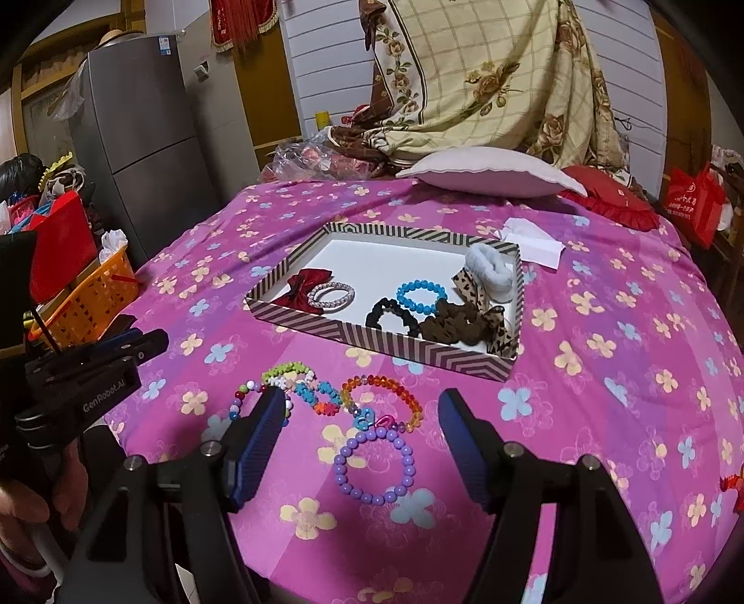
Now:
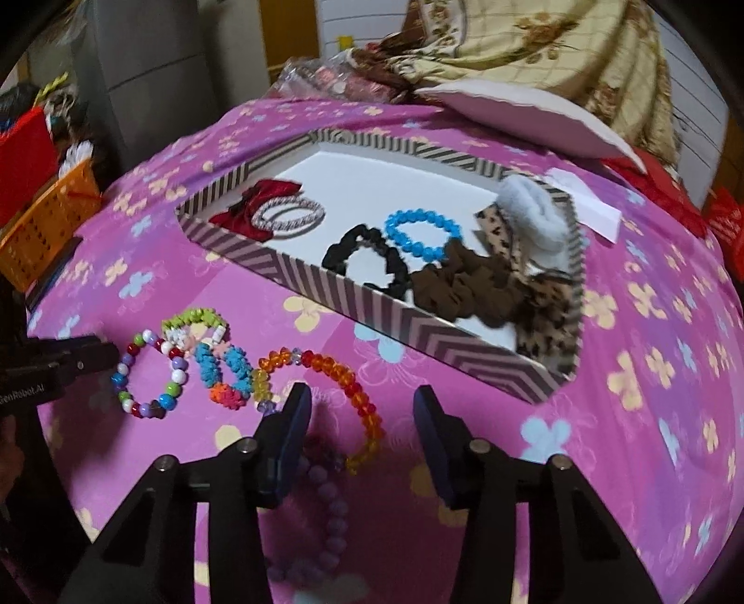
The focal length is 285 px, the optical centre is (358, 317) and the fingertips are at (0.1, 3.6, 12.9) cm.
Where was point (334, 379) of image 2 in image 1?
[388, 387]
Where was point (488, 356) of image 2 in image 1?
[468, 357]
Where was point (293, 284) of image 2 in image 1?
[351, 340]
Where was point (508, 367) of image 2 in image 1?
[480, 361]
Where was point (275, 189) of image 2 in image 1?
[314, 277]
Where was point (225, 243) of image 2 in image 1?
[296, 320]
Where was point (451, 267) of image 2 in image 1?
[441, 316]
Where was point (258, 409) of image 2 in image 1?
[348, 412]
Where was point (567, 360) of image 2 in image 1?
[514, 351]
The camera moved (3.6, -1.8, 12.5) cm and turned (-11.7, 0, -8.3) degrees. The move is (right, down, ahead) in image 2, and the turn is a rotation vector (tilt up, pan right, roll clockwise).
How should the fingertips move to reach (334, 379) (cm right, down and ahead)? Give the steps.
In image 1: (388, 387)
Lens distortion: small
Without the rotation = (388, 387) rotated by (11.7, 0, 8.3) degrees = (381, 331)
Parallax in y = 331 - 379 = -48 px
Pixels from centre = 331 - 317 = 14 px
Depth = (focal length * move down - pixels from centre * move ahead) / parallax = (285 * (-1.8) - 14 * 12.5) / (-48) = (-513 - 175) / (-48) = -688 / (-48) = 14.3 cm
Right of the camera = (x - centre x) * depth / focal length = (334 - 358) * 14.3 / 285 = -1.2 cm
Down from the camera = (y - centre y) * depth / focal length = (379 - 317) * 14.3 / 285 = 3.1 cm
Offset = (right, down, depth) - fingertips = (-1.2, 3.1, 14.3) - (0.1, 3.6, 12.9) = (-1.3, -0.5, 1.4) cm
If I closed now, would that point be between the fingertips? maybe
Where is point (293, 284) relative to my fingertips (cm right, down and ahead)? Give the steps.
In image 1: (351, 340)
Lens distortion: small
Without the rotation = (351, 340) rotated by (11.7, 0, 8.3) degrees = (352, 281)
Parallax in x = 352 - 293 = 59 px
Pixels from centre = 352 - 358 = -6 px
Depth = (focal length * move right - pixels from centre * move ahead) / parallax = (285 * 3.6 - (-6) * 12.5) / 59 = (1026 - (-75)) / 59 = 1101 / 59 = 18.7 cm
Right of the camera ~ -4.4 cm
Down from the camera ~ -2.2 cm
Offset = (right, down, depth) - fingertips = (-4.4, -2.2, 18.7) - (0.1, 3.6, 12.9) = (-4.5, -5.8, 5.8) cm
If I closed now, would that point be between the fingertips? no
